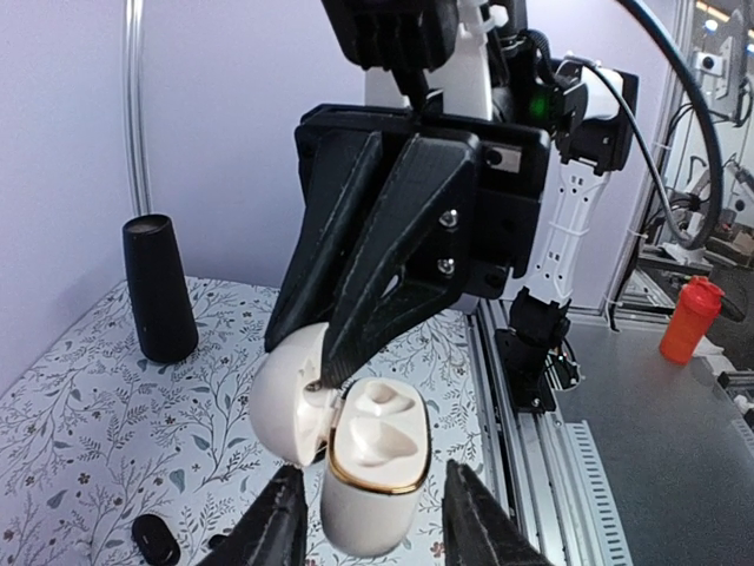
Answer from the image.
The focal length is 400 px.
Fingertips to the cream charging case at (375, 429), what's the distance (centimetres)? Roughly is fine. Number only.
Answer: 2
